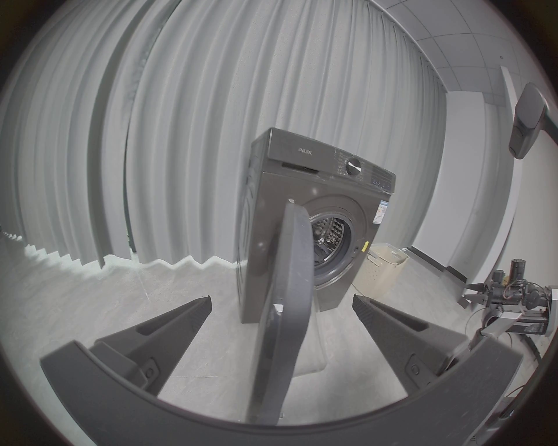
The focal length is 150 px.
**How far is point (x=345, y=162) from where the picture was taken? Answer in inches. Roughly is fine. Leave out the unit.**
18

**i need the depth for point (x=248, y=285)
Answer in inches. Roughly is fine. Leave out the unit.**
22

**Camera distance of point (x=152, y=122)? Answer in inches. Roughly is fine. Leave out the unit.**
23

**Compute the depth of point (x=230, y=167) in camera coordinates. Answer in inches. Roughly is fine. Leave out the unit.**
33

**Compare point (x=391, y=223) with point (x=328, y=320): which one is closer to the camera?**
point (x=328, y=320)

